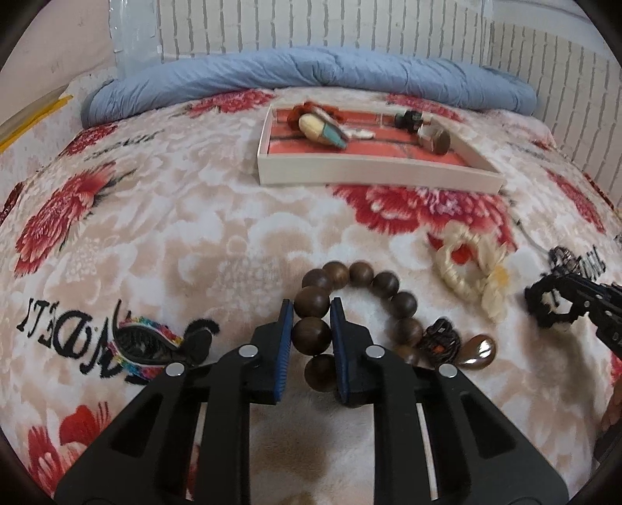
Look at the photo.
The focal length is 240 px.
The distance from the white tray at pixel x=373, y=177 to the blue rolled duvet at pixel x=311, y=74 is 61.8 centimetres.
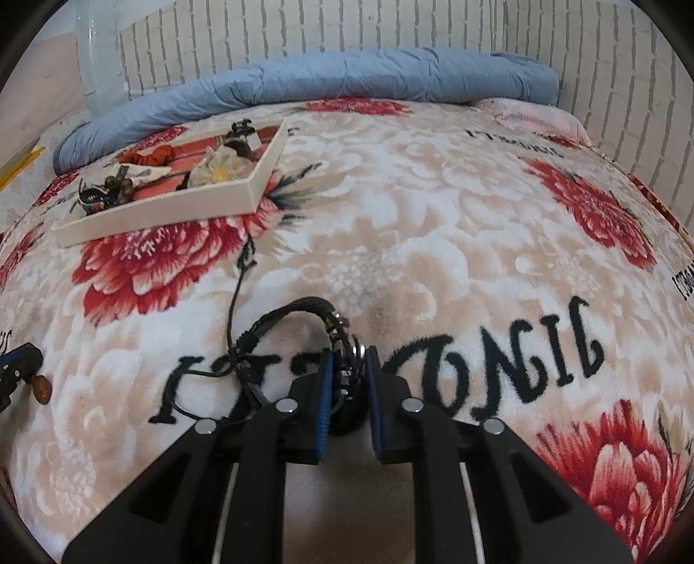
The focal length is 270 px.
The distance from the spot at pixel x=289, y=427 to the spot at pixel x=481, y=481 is 5.6 centimetres.
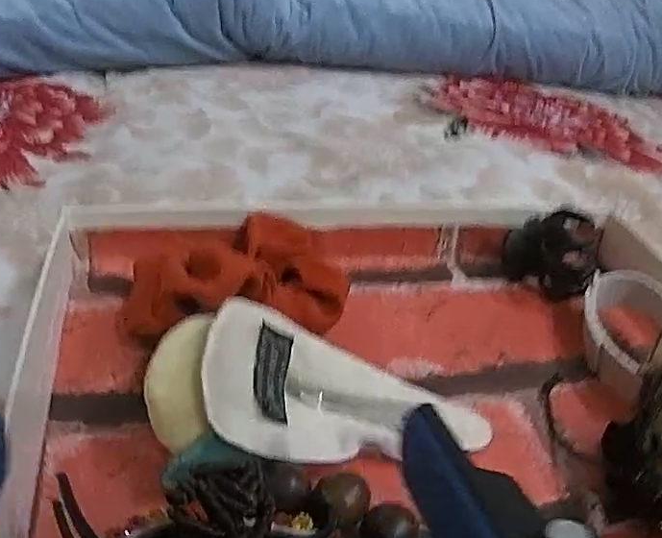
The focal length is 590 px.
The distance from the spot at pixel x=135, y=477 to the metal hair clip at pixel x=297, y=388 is 6.4 centimetres.
